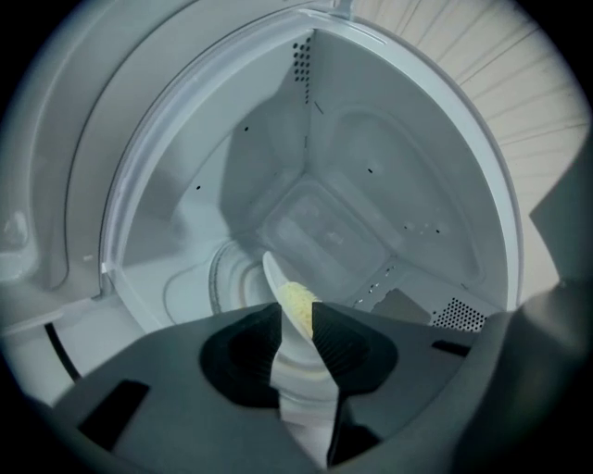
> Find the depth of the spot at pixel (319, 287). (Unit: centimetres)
Measured from the camera, the spot at pixel (319, 287) is 31 centimetres away.
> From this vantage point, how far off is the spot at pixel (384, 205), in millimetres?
The spot at pixel (384, 205) lies at roughly 184 millimetres from the camera.
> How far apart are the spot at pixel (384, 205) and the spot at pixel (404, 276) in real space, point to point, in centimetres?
Taking depth into account, the spot at pixel (384, 205) and the spot at pixel (404, 276) are 15 centimetres apart.
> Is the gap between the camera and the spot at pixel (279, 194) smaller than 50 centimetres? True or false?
True
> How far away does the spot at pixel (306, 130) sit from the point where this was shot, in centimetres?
The spot at pixel (306, 130) has a depth from the camera of 12 centimetres.
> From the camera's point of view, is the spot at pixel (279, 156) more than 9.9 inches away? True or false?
False
